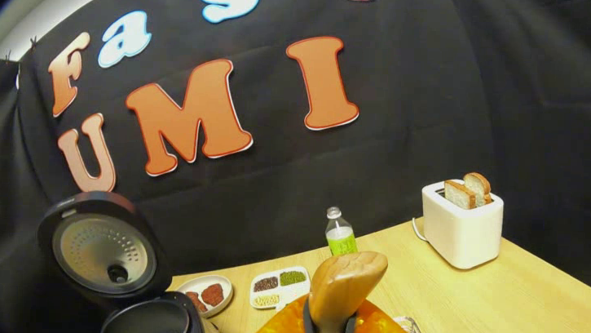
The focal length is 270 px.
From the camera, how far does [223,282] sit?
2.176 ft

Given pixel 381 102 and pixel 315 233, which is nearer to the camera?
pixel 381 102

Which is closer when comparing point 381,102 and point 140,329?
point 140,329

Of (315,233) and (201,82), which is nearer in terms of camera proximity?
(201,82)

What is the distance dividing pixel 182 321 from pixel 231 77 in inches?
26.78

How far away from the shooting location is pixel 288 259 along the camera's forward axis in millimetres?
750

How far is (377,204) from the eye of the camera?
78.6 centimetres

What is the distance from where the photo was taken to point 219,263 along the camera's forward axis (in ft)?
2.68

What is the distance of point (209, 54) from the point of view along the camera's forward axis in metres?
0.67

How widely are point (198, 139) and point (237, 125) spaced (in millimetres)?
126

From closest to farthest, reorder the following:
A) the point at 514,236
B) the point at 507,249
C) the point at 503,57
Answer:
the point at 507,249
the point at 503,57
the point at 514,236

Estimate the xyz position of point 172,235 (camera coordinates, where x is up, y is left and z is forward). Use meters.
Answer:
(-0.256, 0.423, 0.788)

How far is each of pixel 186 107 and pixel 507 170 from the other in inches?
41.42

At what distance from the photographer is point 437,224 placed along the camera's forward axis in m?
0.52

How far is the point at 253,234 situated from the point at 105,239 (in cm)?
51.2

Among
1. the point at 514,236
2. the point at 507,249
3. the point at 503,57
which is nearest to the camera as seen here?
the point at 507,249

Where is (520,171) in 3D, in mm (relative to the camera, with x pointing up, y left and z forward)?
(-9, -724, 613)

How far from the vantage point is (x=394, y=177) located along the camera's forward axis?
2.527 feet

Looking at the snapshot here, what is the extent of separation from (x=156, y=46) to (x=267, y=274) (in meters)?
0.85

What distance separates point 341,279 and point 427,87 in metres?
0.80

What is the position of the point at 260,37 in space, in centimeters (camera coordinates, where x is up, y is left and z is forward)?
(42.3, 11.1, 67.1)

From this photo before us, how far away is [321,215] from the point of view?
2.590 ft

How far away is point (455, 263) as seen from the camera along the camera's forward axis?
0.44 meters
